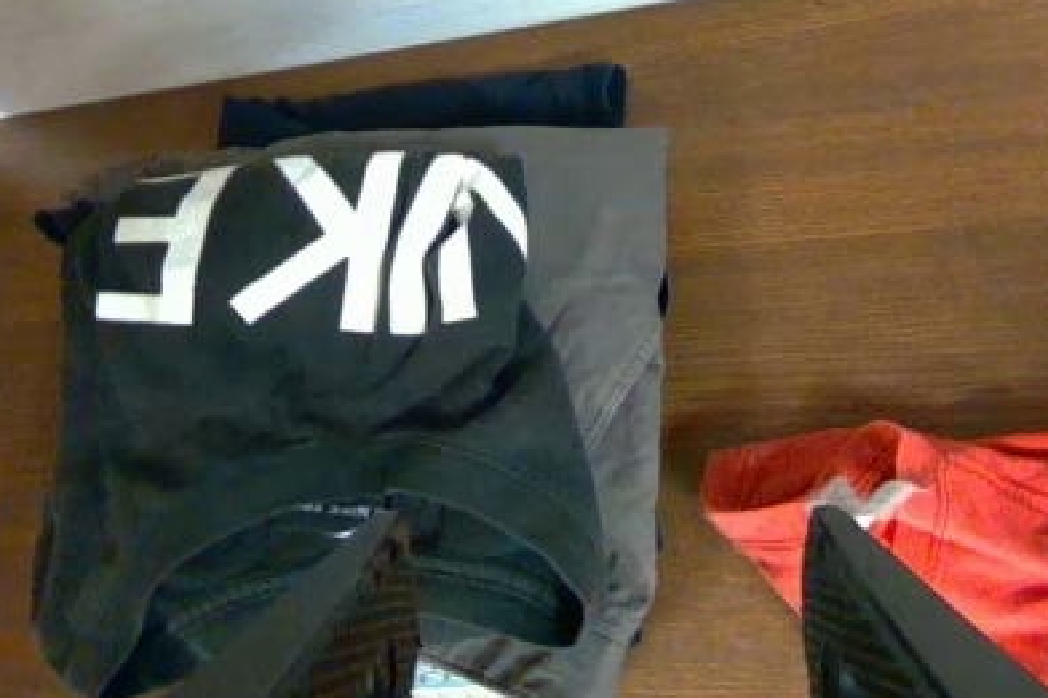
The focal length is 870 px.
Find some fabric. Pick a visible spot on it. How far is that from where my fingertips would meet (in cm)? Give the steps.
Where the fingertips would meet: at (606, 554), depth ~ 9.5 cm
Fabric: at (319, 370), depth ~ 36.4 cm
Forward = object depth - fingertip depth = 36.4 - 9.5 = 26.9 cm
Right of the fingertips ~ -12.3 cm
Down from the fingertips ~ 1.8 cm
Total distance = sqrt(forward**2 + right**2 + down**2) = sqrt(26.9**2 + (-12.3)**2 + 1.8**2) = 29.6 cm
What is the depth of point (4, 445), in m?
0.519
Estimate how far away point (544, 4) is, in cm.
49.4
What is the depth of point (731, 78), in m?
0.473
